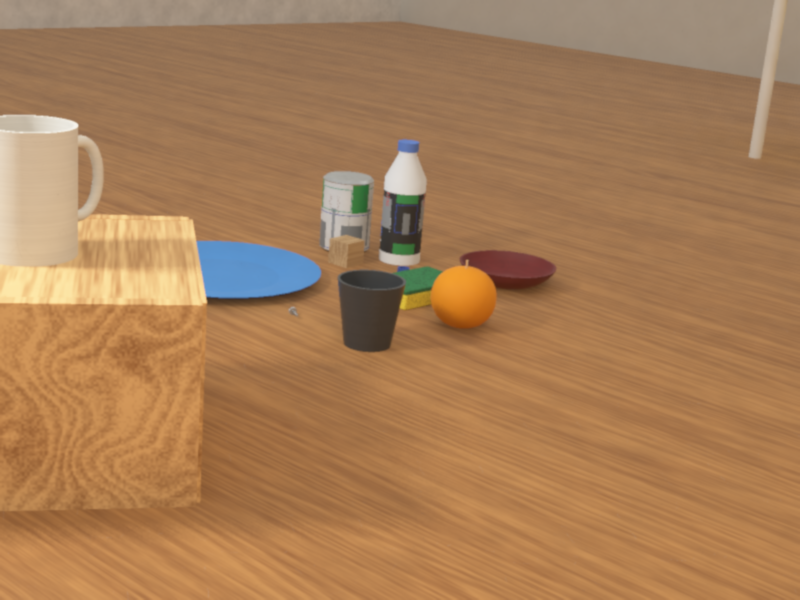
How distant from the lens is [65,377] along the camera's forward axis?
976mm

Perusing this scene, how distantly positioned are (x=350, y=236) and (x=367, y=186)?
0.255 ft

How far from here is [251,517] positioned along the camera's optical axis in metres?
1.023

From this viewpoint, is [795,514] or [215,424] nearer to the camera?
[795,514]

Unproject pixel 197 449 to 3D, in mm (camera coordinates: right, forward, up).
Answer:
(-166, 1018, -123)

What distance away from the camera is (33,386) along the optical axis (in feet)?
3.194

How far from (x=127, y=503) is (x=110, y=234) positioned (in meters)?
0.271

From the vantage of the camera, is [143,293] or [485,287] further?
[485,287]

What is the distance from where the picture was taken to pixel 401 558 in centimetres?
97.8

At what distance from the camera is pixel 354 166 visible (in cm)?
242.2

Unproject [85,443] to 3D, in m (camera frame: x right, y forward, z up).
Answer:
(-0.253, 0.997, -0.115)

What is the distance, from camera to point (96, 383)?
98.3 centimetres

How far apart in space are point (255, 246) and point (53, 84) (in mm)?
1556

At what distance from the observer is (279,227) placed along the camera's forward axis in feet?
6.330

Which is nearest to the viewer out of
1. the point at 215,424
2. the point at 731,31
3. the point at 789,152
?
the point at 215,424

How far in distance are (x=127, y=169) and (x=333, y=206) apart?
608 millimetres

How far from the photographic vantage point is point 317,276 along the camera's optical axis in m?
1.644
